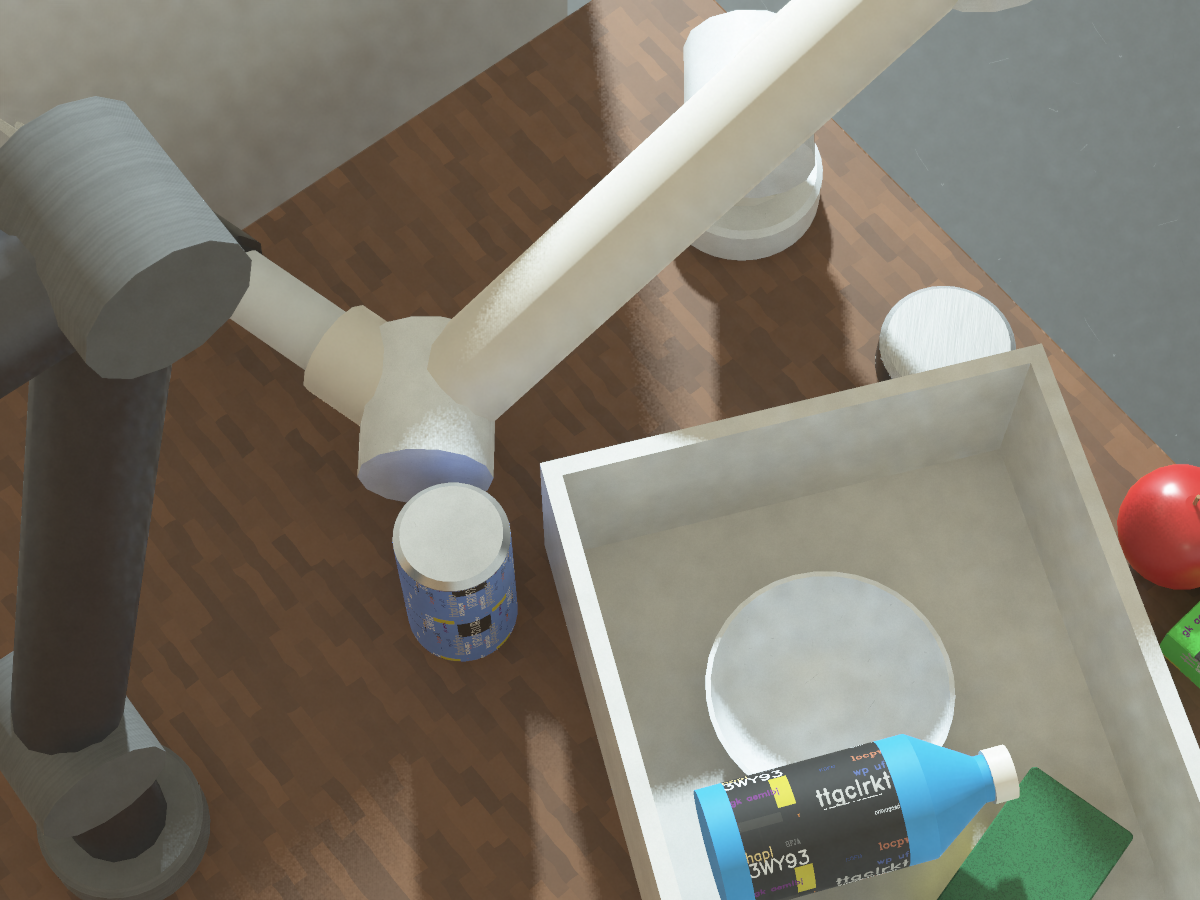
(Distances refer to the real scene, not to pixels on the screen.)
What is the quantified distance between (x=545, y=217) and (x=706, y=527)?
244mm

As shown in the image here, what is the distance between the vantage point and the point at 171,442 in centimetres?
145.0

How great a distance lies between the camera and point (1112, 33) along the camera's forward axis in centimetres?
252.3

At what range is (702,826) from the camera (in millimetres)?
1271

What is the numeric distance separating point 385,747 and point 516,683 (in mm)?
86

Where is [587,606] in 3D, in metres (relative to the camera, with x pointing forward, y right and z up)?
(1.274, -0.007, -0.086)

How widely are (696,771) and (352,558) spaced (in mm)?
248

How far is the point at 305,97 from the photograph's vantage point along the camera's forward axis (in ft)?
5.566

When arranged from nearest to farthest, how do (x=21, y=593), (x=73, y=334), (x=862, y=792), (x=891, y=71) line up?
(x=73, y=334) → (x=21, y=593) → (x=862, y=792) → (x=891, y=71)

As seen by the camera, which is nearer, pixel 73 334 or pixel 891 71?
pixel 73 334

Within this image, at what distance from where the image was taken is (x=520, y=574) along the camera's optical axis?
1412 millimetres

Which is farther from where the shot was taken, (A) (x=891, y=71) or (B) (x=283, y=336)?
(A) (x=891, y=71)

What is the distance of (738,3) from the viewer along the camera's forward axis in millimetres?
2541

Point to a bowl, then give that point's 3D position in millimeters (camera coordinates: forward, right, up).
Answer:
[825,671], at (1378, 134, -132)

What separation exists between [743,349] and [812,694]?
236 mm

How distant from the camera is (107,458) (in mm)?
937

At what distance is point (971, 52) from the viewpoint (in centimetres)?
251.3

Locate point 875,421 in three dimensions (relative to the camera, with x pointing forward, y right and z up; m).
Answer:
(1.355, 0.161, 0.017)
